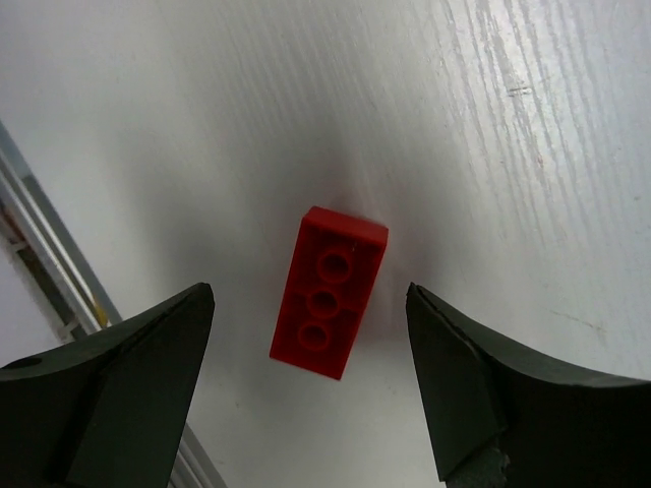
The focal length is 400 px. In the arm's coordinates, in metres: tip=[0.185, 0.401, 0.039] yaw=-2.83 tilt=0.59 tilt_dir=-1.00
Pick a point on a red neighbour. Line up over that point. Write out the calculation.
Red neighbour: pixel (340, 248)
Where the gripper would land: (310, 290)
Gap right in the picture ≈ 0.011 m
Gap up in the picture ≈ 0.018 m
Picture right, in the arm's axes = (cos(yaw), sin(yaw)) = (cos(-2.83), sin(-2.83)) = (-0.952, -0.307)
Picture up, in the arm's axes = (-sin(yaw), cos(yaw)) = (0.307, -0.952)
Move = gap right · picture right + gap up · picture up = 0.011 · (-0.952, -0.307) + 0.018 · (0.307, -0.952) = (-0.005, -0.021) m
Goal = tip + move = (0.185, 0.401) + (-0.005, -0.021) = (0.180, 0.380) m
Length of the move = √((-0.005)² + (-0.021)²) = 0.022 m
Lined up to begin with (within 0.02 m)? 0.022 ≥ 0.02, so no
